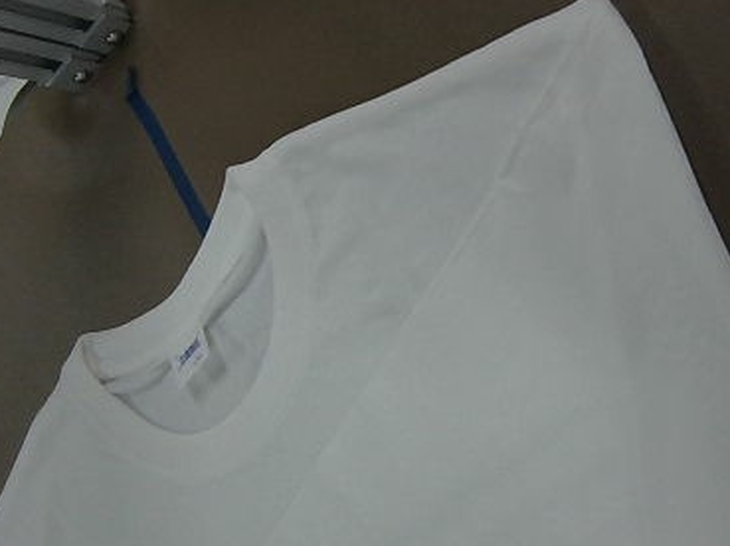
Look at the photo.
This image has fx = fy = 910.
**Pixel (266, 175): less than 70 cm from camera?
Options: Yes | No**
Yes

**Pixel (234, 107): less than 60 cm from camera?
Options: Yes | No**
Yes

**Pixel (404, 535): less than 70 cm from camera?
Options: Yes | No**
Yes

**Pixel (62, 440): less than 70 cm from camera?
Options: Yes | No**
Yes

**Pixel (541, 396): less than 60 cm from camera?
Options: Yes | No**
Yes

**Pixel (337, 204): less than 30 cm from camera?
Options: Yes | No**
No

